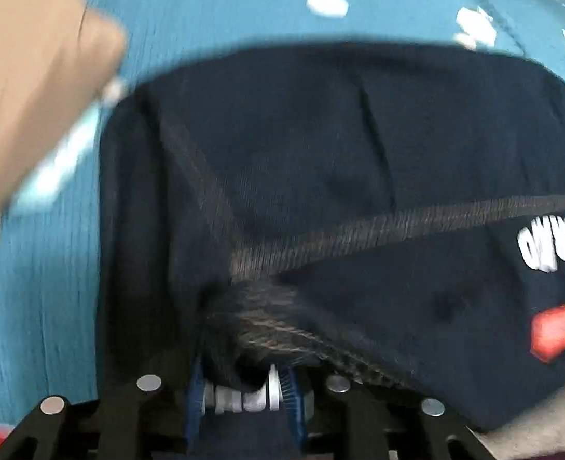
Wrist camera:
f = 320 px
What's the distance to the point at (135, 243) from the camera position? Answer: The point at (135, 243) sits about 6.1 inches away.
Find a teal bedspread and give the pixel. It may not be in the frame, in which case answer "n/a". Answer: (219, 7)
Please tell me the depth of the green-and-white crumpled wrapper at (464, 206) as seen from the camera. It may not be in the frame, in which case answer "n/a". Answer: n/a
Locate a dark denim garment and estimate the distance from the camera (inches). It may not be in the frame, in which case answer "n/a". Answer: (344, 157), 7.2 inches
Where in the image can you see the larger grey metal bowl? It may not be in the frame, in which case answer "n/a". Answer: n/a
